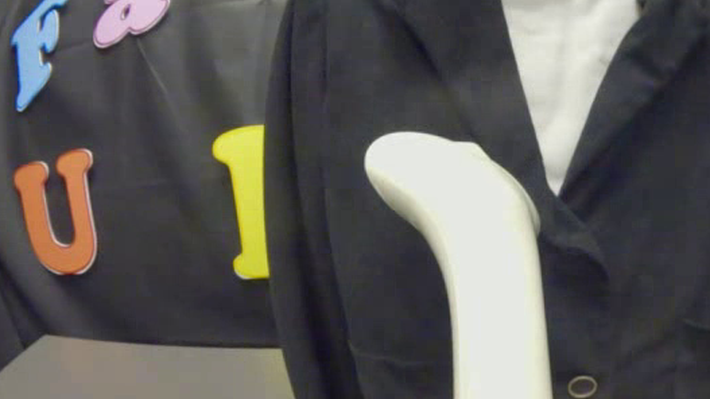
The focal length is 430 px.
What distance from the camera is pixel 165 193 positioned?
0.807 metres

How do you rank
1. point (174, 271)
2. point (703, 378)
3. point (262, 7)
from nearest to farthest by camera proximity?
point (703, 378) → point (262, 7) → point (174, 271)

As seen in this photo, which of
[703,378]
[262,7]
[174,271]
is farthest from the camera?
[174,271]

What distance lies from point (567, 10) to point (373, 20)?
139 mm

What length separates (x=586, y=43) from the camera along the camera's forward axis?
260 millimetres

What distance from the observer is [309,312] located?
1.029ft

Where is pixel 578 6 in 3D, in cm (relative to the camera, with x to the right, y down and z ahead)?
(14.7, -17.2, 26.2)

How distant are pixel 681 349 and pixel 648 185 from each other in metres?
0.156

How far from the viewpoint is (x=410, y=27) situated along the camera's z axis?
0.265 meters

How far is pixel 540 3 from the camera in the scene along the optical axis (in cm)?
26.4

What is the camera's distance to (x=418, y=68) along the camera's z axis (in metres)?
0.259

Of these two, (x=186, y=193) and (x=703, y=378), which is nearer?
(x=703, y=378)

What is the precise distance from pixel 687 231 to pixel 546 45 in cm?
19.1

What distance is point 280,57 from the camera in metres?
0.315

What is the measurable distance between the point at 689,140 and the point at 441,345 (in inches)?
9.88

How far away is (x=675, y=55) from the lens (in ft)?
0.771

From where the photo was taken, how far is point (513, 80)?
0.243 meters

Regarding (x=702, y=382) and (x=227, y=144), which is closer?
(x=702, y=382)

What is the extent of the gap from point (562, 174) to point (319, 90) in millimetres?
176

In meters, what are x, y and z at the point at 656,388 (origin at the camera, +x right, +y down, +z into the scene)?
(0.225, 0.171, 0.247)

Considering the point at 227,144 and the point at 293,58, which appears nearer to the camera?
the point at 293,58

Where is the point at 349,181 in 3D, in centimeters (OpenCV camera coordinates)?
(-0.4, -1.3, 27.2)

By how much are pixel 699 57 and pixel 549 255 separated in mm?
224
